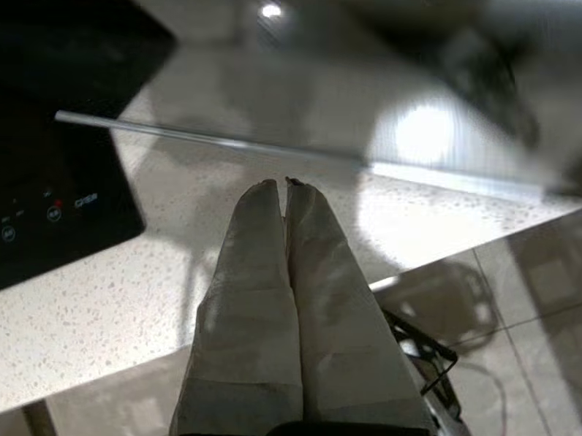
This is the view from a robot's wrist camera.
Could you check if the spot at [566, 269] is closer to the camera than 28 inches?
no

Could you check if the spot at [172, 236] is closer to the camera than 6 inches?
no

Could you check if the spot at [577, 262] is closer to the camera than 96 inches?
yes

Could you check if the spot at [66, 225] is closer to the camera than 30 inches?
yes

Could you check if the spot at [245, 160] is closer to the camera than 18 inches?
yes

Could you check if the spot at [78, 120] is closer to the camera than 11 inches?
no

